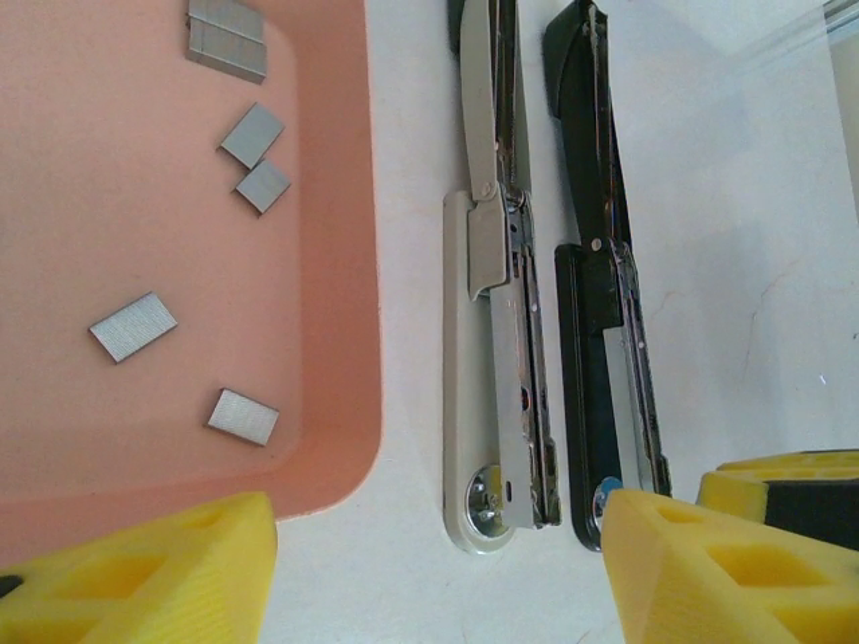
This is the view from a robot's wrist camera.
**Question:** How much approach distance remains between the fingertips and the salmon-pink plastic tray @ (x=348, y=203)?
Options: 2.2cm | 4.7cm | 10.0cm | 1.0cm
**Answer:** 10.0cm

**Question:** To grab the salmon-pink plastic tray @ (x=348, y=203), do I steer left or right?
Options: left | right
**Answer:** left

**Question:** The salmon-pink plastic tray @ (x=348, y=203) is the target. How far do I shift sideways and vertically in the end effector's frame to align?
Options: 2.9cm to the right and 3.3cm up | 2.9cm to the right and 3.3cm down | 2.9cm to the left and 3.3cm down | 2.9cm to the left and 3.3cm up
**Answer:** 2.9cm to the left and 3.3cm up

